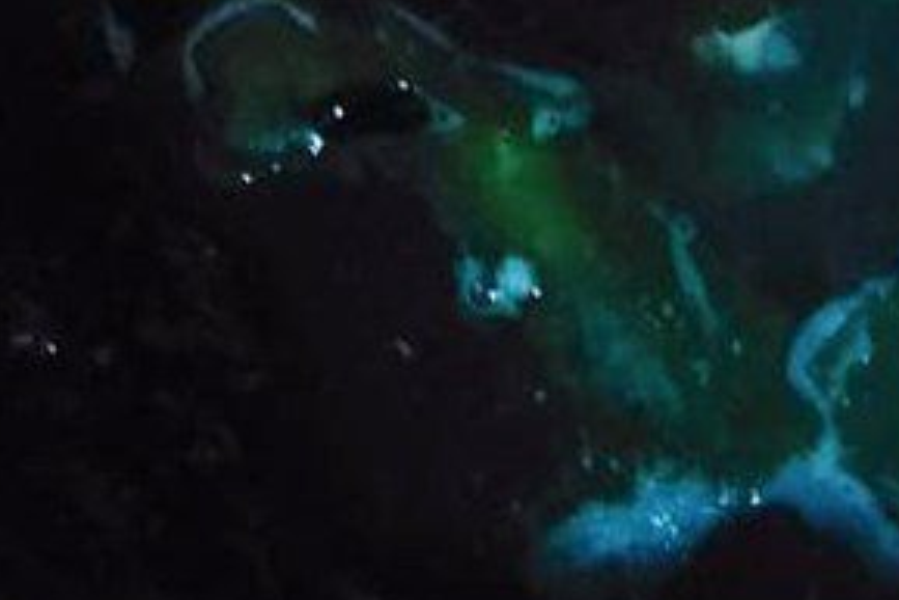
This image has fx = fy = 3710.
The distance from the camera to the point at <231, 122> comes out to 0.375 meters.
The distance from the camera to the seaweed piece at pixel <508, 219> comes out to 0.372 meters.
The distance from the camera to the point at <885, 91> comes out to 0.380 meters.
